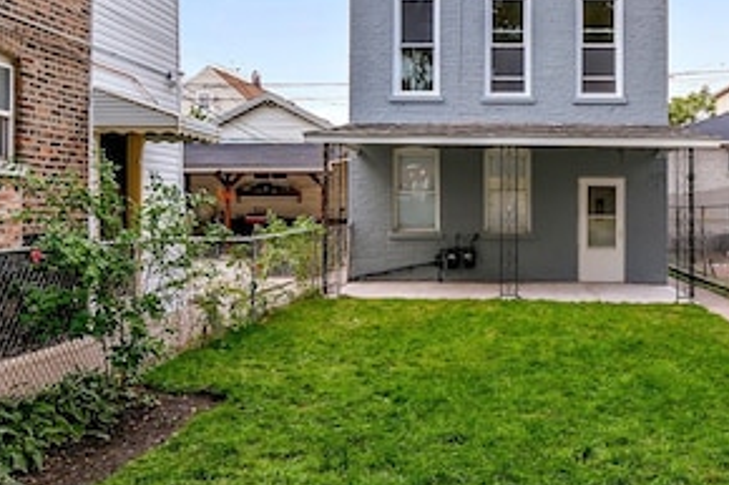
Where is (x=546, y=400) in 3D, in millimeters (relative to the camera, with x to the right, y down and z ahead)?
(1495, 1280, 6047)

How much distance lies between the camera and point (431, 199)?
14.5 m

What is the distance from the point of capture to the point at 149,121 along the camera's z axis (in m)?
9.32

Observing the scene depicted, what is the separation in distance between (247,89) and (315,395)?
42202 millimetres

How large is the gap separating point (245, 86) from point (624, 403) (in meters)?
43.5

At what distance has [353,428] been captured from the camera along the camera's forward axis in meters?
5.52

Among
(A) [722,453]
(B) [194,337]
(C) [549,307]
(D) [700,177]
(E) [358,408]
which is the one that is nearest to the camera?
(A) [722,453]

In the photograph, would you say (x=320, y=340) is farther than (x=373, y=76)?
No

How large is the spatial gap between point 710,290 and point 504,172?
188 inches

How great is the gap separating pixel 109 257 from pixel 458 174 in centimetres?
901

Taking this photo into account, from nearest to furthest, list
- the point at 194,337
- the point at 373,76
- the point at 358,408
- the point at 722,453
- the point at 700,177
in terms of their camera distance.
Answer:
the point at 722,453, the point at 358,408, the point at 194,337, the point at 373,76, the point at 700,177

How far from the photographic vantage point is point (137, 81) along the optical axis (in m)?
10.5

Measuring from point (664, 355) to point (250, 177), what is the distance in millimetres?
20960

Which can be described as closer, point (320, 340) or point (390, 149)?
point (320, 340)

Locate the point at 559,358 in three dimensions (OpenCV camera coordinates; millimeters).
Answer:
(2013, 1182, 7590)

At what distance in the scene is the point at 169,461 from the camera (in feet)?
16.4

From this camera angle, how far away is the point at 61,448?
17.6 feet

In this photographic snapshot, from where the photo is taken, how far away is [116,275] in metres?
6.19

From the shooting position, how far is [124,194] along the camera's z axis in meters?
10.9

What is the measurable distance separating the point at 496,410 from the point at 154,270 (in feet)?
10.7

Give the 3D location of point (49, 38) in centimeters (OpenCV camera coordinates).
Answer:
(-316, -213, 846)

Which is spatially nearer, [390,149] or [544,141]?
[544,141]

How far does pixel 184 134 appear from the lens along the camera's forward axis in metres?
10.4
